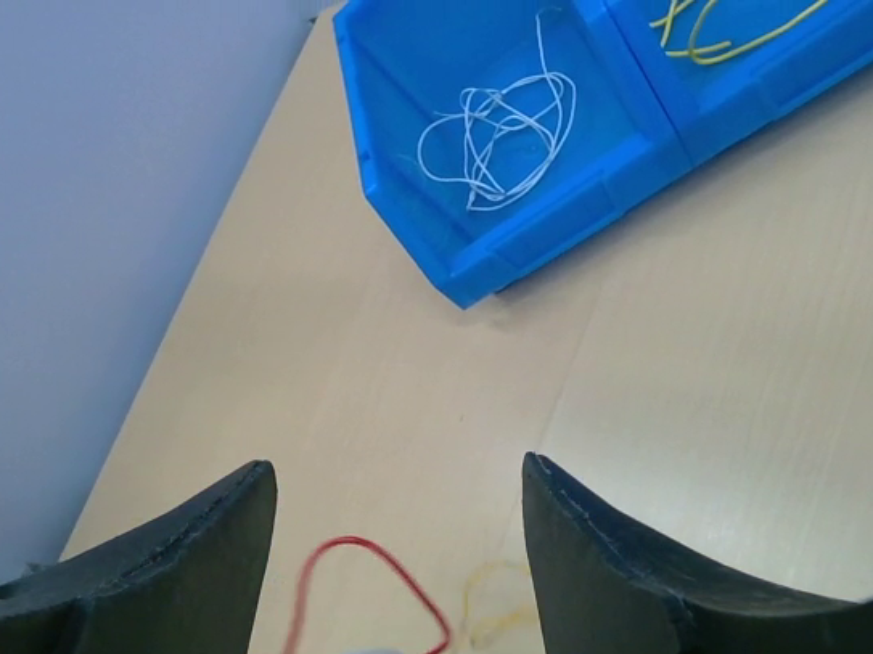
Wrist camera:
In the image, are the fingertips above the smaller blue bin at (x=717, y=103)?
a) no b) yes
a

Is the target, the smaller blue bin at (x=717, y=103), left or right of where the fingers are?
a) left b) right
b

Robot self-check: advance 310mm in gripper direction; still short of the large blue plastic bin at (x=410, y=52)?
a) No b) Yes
b

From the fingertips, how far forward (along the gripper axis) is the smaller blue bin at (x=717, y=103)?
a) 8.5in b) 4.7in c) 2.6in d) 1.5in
a

